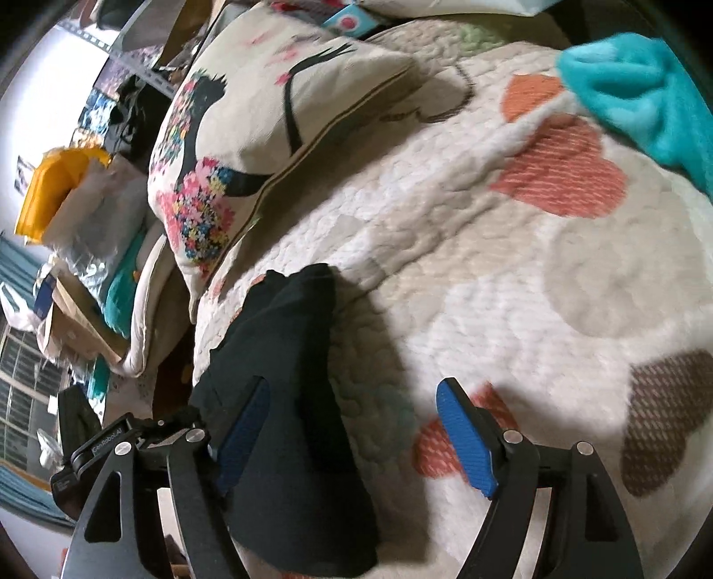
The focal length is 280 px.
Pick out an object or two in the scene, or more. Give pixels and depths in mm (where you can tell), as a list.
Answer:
- pants (290, 379): 135 mm
- yellow bin (58, 187)
- quilt (490, 267): 147 mm

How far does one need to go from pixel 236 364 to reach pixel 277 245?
173 millimetres

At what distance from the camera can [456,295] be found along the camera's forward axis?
0.157 meters

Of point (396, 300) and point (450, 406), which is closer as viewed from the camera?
point (450, 406)

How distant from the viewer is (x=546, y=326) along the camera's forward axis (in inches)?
4.64

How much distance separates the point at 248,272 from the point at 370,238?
0.198 metres

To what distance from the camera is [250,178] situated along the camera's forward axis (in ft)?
0.783

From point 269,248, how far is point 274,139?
13.2 cm

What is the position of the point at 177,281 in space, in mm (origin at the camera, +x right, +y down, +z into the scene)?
(-350, -51, 466)

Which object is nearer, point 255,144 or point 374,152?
point 255,144

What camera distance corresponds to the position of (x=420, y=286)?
0.175 meters

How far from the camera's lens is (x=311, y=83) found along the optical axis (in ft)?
0.585

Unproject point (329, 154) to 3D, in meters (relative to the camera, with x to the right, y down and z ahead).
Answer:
(-0.027, -0.180, 0.289)

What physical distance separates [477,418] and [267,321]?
0.425 ft

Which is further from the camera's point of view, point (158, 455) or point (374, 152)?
point (374, 152)

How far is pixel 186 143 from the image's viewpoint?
23.7cm

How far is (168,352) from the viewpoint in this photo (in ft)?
1.840

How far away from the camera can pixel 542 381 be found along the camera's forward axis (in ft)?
0.365
